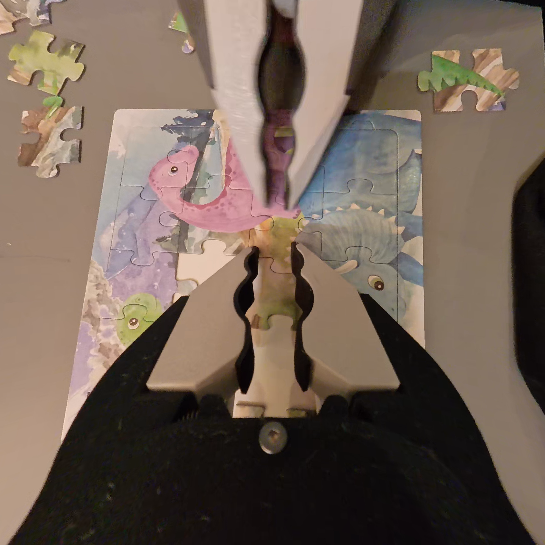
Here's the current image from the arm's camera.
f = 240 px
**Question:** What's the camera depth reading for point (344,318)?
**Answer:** Point (344,318) sits about 8.5 centimetres away.

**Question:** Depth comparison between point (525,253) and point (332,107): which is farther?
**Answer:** Point (525,253) is deeper.

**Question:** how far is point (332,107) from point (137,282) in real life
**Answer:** That's roughly 15.2 centimetres.

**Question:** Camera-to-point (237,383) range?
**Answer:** 7.1 centimetres or so.

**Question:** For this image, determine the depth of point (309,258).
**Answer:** Maybe 11.9 centimetres.

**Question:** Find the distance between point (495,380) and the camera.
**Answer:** 13.4 centimetres.

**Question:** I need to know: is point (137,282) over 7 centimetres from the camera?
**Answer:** Yes.

